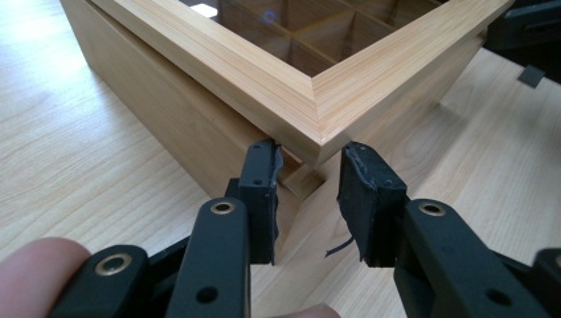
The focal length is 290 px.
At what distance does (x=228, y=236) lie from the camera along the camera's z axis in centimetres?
6.1

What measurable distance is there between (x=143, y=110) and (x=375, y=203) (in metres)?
0.170

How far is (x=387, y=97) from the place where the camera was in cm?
10.0

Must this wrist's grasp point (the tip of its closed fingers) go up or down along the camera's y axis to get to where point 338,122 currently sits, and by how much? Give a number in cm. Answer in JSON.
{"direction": "up", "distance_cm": 1.9}

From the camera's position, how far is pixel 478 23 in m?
0.167

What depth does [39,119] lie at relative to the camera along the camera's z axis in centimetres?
19.9

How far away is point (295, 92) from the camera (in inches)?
3.76

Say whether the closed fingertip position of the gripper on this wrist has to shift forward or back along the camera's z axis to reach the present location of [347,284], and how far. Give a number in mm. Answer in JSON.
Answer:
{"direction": "forward", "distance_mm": 48}

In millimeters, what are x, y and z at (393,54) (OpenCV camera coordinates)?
(48, -45, 122)

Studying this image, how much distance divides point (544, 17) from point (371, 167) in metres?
0.203

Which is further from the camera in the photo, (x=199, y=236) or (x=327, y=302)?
(x=327, y=302)

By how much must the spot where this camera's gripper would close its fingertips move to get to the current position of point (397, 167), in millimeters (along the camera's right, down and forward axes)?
(81, -1, 108)

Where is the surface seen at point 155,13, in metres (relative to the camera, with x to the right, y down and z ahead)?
(-0.055, -0.064, 0.126)

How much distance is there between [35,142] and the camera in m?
0.188

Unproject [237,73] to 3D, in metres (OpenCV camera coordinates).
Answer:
(-0.015, -0.029, 0.098)

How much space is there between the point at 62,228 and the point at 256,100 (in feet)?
0.471

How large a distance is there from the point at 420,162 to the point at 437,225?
18.0 centimetres

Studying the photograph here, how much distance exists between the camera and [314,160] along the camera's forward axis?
88mm

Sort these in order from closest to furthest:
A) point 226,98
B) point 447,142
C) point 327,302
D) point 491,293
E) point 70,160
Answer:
point 491,293 → point 226,98 → point 327,302 → point 70,160 → point 447,142

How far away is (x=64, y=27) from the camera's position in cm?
26.7

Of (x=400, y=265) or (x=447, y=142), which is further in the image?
(x=447, y=142)

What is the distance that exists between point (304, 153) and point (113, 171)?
0.149 meters

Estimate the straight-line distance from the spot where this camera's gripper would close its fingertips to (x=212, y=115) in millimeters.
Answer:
44

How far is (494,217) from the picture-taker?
206mm

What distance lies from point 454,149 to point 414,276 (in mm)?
211

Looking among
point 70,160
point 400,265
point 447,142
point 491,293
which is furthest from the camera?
point 447,142

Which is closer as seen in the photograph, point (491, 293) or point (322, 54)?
point (491, 293)
